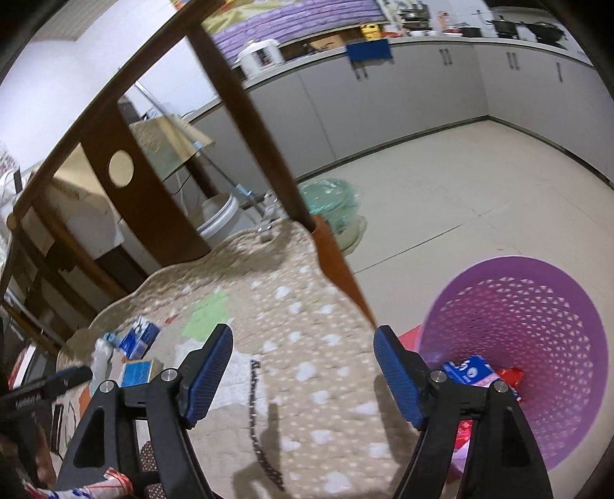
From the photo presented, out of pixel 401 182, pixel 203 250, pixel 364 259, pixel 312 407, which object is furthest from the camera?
pixel 401 182

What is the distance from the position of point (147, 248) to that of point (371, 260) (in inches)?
27.85

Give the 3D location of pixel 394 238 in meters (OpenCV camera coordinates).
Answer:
(0.349, -0.098, 0.843)

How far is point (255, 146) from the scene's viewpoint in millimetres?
241

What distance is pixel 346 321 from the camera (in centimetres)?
18.5

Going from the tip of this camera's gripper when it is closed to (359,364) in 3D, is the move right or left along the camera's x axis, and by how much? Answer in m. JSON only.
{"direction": "right", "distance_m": 0.040}

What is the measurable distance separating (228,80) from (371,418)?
32.6 cm

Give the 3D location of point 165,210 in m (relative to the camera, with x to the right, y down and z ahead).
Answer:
(-0.186, -0.074, 0.278)

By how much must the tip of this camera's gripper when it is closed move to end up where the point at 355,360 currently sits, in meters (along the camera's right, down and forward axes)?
(0.038, 0.033, 0.031)

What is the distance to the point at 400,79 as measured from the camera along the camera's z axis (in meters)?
1.091

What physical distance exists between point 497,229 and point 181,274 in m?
0.977

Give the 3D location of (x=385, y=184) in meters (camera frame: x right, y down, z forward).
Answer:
(0.433, -0.415, 1.117)

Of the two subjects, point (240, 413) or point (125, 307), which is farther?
point (125, 307)

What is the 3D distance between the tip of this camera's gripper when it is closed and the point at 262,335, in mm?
105

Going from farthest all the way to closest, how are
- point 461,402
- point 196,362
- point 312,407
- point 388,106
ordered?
point 388,106 → point 312,407 → point 196,362 → point 461,402

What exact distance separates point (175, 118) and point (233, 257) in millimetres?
860

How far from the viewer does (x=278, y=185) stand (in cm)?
27.5

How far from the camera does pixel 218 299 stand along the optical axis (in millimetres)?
299

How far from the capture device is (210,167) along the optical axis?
107.2cm

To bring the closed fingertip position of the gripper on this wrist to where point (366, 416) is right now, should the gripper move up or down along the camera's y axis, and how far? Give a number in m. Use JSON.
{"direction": "down", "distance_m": 0.063}

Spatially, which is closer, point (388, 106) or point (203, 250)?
point (203, 250)

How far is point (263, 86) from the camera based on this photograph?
106.7cm

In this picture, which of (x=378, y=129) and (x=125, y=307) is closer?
(x=125, y=307)

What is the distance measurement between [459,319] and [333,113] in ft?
4.680

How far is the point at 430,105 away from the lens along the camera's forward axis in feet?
3.993

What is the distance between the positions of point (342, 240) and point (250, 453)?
0.796 meters

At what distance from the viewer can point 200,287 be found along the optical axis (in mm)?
335
